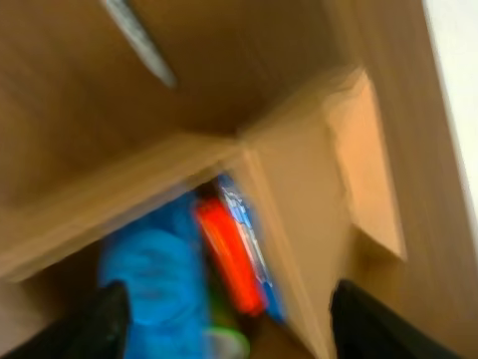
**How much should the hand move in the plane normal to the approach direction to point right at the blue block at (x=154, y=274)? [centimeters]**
Move 4.7 cm left and 6.3 cm down.

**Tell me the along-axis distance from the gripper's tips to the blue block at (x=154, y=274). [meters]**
Around 0.077 m forward.

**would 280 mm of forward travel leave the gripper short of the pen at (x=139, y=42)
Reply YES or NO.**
NO

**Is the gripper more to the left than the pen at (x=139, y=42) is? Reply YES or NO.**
NO

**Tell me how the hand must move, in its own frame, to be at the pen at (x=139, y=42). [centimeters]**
It's 6.9 cm left, 5.9 cm up and 18.2 cm forward in the gripper's frame.

